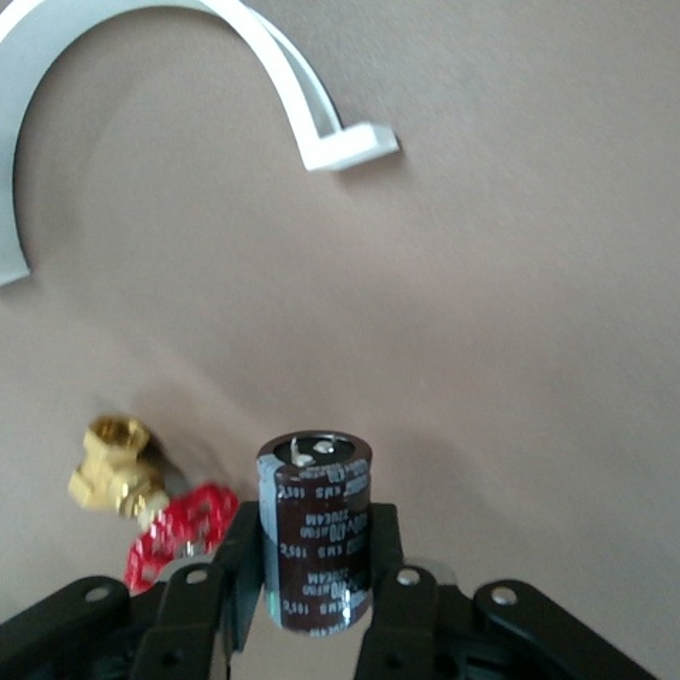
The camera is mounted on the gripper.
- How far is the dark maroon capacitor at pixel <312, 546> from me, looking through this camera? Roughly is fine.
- Roughly 5 inches from the viewpoint.
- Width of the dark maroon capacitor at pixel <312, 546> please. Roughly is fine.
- Something like 1 inch.
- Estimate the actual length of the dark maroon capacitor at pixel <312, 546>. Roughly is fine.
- Looks like 2 inches.
